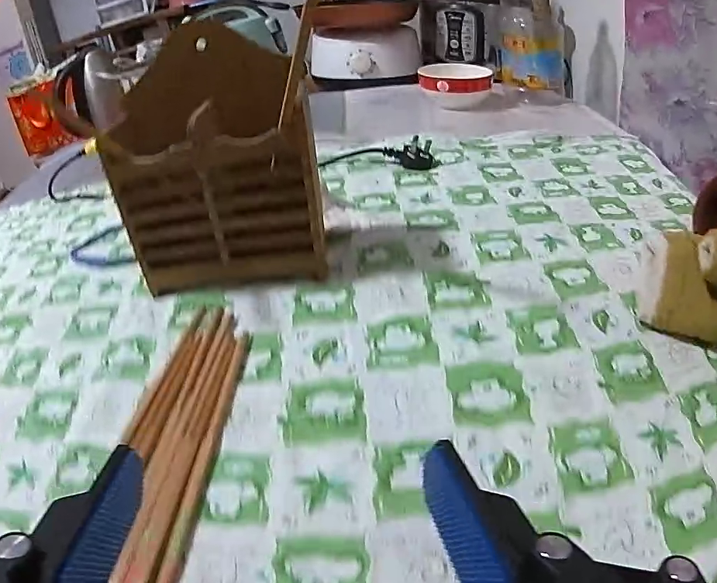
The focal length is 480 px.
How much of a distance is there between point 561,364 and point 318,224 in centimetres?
18.7

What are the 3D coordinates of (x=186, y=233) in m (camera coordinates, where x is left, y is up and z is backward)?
(0.123, 0.043, -0.326)

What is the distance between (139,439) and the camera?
240 millimetres

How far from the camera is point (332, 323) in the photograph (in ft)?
1.03

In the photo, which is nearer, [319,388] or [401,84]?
[319,388]

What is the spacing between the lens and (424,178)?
0.48 meters

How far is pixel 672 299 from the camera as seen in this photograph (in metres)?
0.27

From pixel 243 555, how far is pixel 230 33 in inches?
13.00

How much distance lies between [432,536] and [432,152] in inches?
16.91

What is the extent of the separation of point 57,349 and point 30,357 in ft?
0.09

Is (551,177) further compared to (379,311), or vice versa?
(551,177)

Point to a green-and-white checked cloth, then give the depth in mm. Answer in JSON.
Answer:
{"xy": [516, 328], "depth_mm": 295}

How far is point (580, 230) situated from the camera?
38.3 cm

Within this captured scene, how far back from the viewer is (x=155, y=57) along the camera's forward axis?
30.3 cm

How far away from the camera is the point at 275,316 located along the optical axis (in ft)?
1.06

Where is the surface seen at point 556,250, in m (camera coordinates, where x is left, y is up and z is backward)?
(-0.161, 0.035, -0.360)

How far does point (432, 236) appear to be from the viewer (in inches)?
15.18
